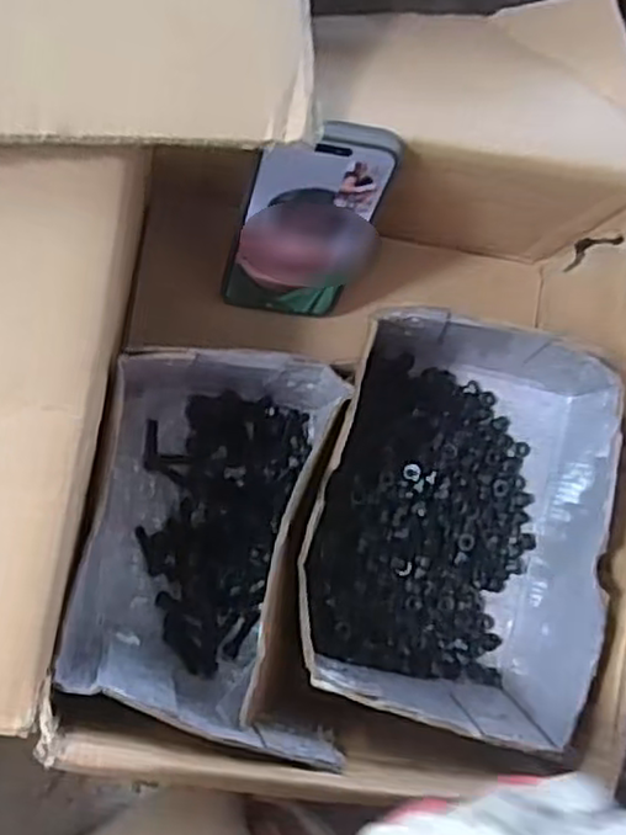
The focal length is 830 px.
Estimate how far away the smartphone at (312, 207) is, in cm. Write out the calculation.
Edges: (340, 121), (280, 313)
Physical size across the line of sight ≈ 11.1 cm
Size in pixels = sqrt((340 - 280)^2 + (313 - 121)^2) = 201 px
Depth = focal length * physical size / size in pixels = 830 * 11.1 / 201 = 45.8 cm
